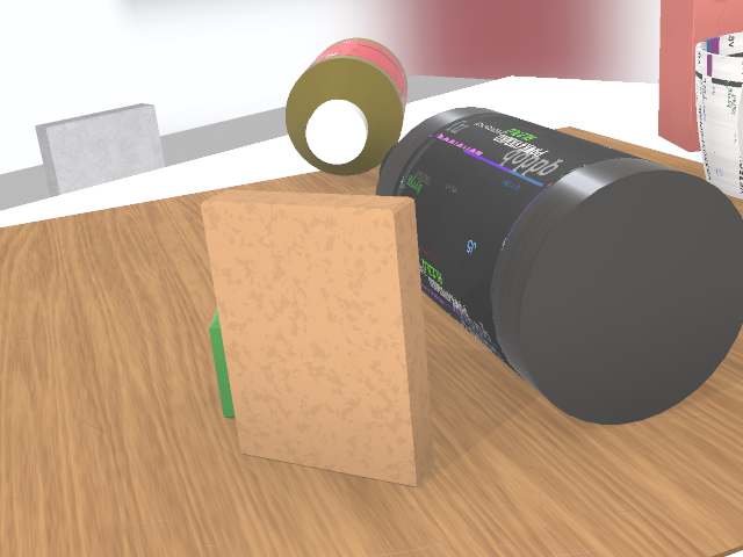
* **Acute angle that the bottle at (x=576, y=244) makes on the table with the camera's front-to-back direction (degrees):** 17 deg
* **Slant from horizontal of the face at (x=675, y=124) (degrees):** 90 deg
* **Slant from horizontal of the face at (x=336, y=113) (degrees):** 90 deg
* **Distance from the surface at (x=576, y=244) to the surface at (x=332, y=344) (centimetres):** 6.1 centimeters
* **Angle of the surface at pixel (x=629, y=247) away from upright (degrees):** 0 deg
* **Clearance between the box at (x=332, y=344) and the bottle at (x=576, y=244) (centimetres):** 2.2 centimeters
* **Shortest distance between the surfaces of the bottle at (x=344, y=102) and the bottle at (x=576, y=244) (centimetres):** 9.7 centimeters
